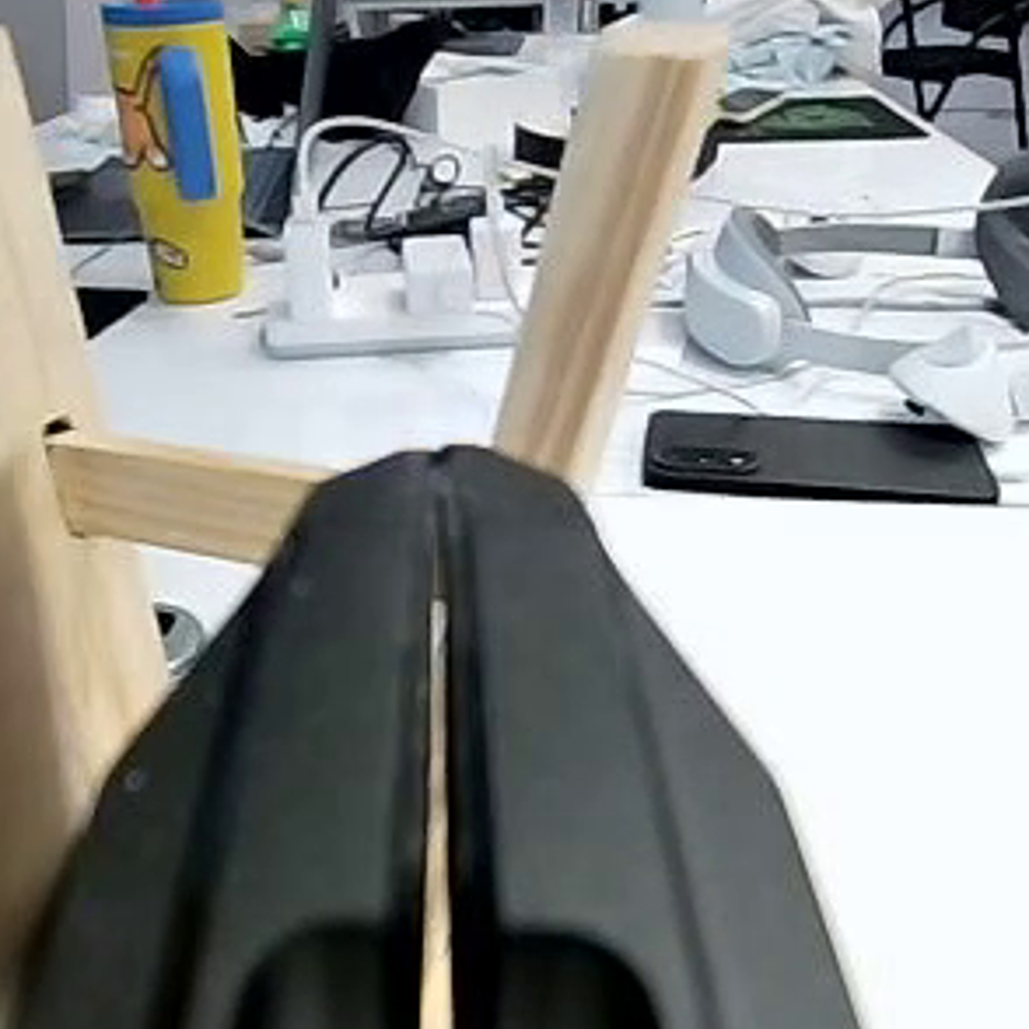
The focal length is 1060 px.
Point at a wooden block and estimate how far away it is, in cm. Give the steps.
Position in the image: (575, 376)
Edges: (548, 228), (655, 262)
Span in pixels = sqrt((655 - 548)^2 + (262 - 228)^2) = 112 px
True span: about 1.8 cm
Depth = focal length * true span / span in pixels = 1060 * 1.8 / 112 = 17.0 cm
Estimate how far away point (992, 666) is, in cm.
38.0
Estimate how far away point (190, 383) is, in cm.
65.1
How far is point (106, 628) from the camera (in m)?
0.207
